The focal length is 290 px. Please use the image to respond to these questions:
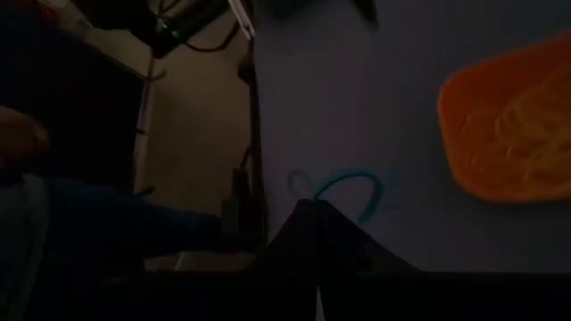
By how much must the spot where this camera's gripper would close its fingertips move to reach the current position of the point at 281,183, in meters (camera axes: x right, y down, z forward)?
(-0.019, 0.007, 0.251)

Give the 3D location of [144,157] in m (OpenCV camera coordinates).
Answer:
(-1.097, -0.039, 2.181)

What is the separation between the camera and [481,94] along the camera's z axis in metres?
0.24

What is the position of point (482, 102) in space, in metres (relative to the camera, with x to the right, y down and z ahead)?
(0.166, -0.052, 0.245)

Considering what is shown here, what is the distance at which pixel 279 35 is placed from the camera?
1.469ft

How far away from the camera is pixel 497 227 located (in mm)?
230

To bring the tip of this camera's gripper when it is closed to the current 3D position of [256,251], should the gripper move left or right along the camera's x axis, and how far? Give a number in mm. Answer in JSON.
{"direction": "left", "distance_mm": 49}

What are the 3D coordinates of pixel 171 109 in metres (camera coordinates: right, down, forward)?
(-0.886, -0.405, 2.182)

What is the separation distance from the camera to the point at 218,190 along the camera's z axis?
1.60 meters

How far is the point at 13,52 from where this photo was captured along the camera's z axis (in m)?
1.78

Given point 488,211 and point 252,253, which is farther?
point 252,253

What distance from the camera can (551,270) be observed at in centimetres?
20.5

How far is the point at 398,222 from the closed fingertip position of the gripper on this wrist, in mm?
191

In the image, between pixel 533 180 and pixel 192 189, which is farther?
pixel 192 189

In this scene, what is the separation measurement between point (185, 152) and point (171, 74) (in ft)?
2.80

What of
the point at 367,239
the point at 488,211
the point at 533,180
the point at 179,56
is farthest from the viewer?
the point at 179,56

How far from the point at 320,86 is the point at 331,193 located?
143mm

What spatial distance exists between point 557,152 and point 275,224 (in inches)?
10.47

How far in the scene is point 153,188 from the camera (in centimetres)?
196.5

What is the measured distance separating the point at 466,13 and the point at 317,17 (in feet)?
0.64

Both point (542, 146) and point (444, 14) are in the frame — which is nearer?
point (542, 146)

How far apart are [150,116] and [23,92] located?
2.531 feet

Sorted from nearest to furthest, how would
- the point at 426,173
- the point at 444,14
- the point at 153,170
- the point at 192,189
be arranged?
1. the point at 426,173
2. the point at 444,14
3. the point at 192,189
4. the point at 153,170

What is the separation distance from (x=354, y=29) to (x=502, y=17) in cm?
15.8

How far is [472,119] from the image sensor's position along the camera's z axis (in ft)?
0.83

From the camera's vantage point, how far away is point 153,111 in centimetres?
232.0

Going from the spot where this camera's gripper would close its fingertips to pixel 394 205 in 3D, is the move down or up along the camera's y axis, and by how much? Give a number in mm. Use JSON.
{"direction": "down", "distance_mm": 23}
